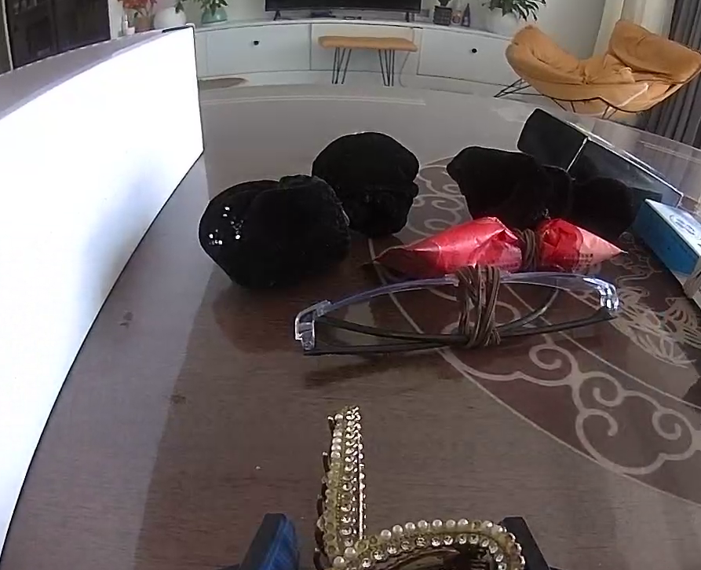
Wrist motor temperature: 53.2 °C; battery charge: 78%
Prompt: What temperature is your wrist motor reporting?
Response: My wrist motor is reporting 53.2 °C.

Prompt: For this image, is the camera closer to pixel column 332, row 9 or not, when compared with pixel column 61, row 57?
Response: No

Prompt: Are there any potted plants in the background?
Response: Yes, there are potted plants on the white cabinet at the back.

Prompt: Which one is more distant from the lens: pixel column 27, row 337 or pixel column 409, row 92?
Response: Pixel column 409, row 92

Prompt: Work out which of pixel column 109, row 317 and pixel column 572, row 141 is closer to the camera.
Response: Pixel column 109, row 317

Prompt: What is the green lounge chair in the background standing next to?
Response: It's orange-tan, not green; it's near a grey curtain.

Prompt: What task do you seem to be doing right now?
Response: Handling a beaded hair accessory on a table.

Prompt: I'm trying to figure out if the dark table near column 558, row 457 or the spot near column 480, row 246 is closer to the camera. Which?
Response: The dark table

